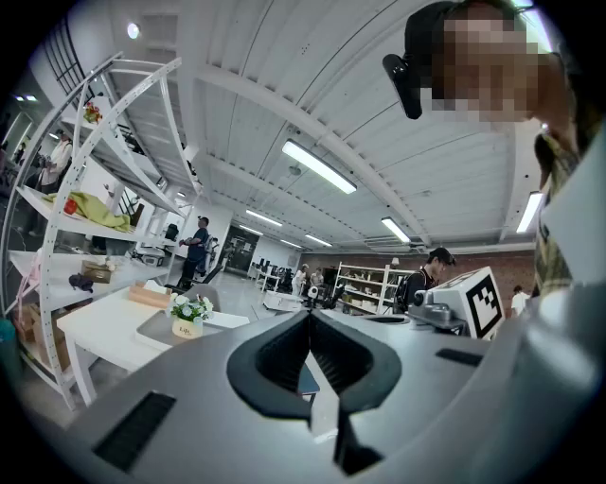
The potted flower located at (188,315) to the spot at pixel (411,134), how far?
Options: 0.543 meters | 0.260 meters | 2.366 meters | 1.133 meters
2.366 meters
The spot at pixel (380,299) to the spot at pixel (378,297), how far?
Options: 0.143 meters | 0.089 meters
0.143 meters
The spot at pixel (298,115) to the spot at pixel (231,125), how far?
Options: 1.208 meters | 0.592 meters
1.208 meters
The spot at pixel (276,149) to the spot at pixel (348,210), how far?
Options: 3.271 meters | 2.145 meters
2.145 meters
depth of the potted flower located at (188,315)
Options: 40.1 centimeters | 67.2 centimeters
40.1 centimeters
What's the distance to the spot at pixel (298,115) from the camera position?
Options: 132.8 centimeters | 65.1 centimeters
132.8 centimeters
